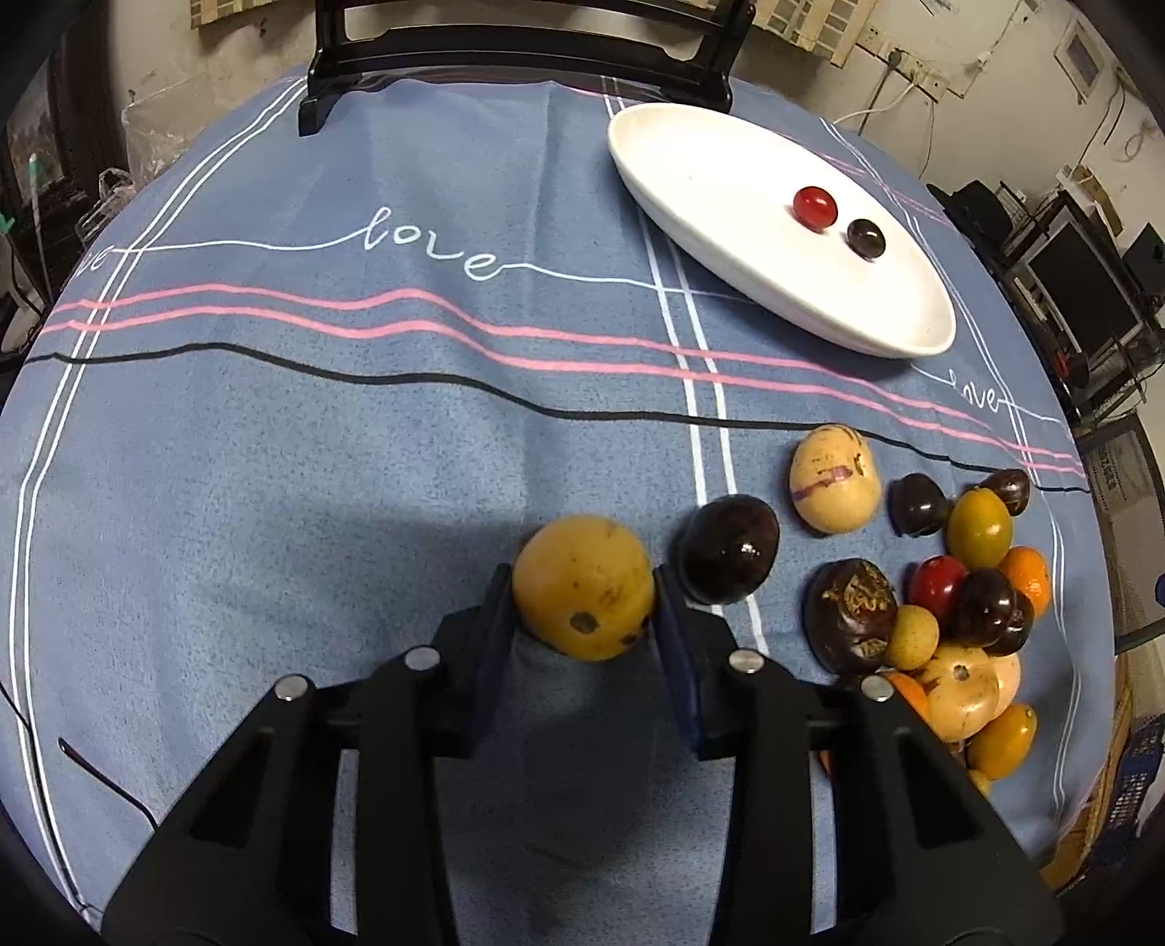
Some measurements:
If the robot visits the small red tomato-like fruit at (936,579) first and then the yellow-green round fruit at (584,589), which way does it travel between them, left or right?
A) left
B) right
A
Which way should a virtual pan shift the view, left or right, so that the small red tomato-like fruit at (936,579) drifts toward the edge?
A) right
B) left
B
